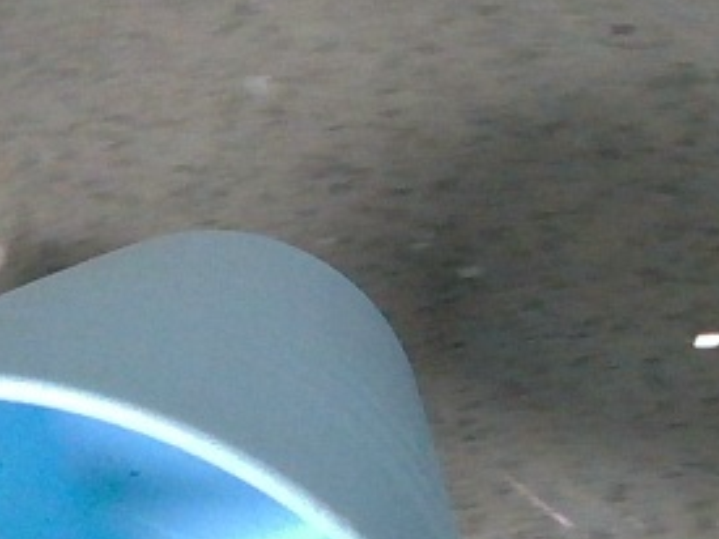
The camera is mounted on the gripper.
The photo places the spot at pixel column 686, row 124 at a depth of twenty-two centimetres.
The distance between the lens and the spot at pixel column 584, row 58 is twenty-three centimetres.
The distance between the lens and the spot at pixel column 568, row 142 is twenty-three centimetres.
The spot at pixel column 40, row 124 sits twenty-eight centimetres from the camera.
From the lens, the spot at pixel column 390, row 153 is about twenty-five centimetres away.
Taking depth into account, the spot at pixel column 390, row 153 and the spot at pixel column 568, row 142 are four centimetres apart.
